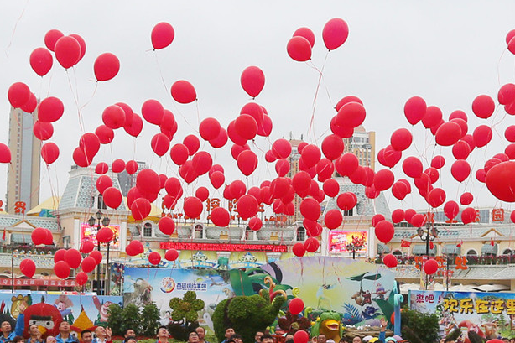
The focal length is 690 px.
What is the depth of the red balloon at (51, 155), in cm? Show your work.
Endpoints: (48, 142), (48, 165)
Real size ≈ 35.5 cm
Size in the image = 165 - 142 = 23 px
Depth = focal length × real size / size in the image = 690 × 35.5 / 23 = 1065.0 cm
